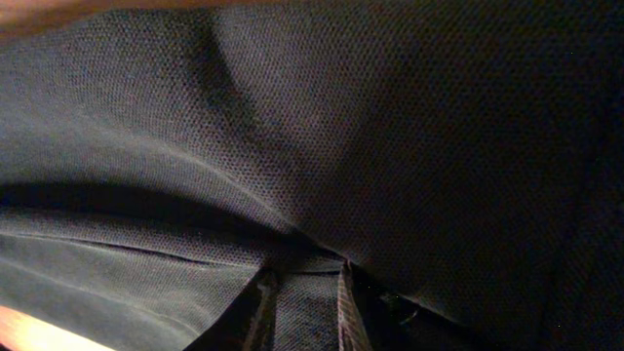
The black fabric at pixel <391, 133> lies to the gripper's right.
